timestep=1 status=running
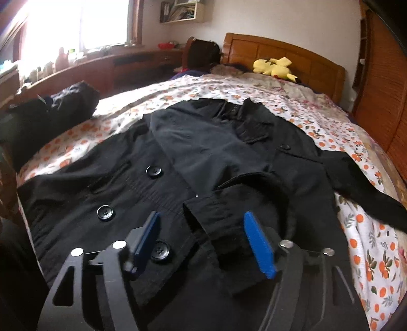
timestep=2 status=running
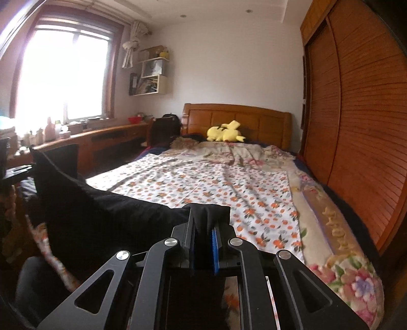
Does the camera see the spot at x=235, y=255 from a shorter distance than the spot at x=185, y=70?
Yes.

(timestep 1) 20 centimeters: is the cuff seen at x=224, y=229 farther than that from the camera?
No.

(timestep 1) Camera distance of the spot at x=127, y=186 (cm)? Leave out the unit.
21.2

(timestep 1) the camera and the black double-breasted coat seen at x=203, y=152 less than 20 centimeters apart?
No.

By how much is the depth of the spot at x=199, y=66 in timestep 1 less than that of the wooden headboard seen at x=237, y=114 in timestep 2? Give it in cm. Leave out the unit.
65.9

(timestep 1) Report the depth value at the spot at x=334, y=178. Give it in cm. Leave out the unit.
24.1

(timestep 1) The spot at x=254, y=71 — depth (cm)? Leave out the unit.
129.3

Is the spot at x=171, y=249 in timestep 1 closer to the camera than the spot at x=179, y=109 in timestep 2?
Yes.

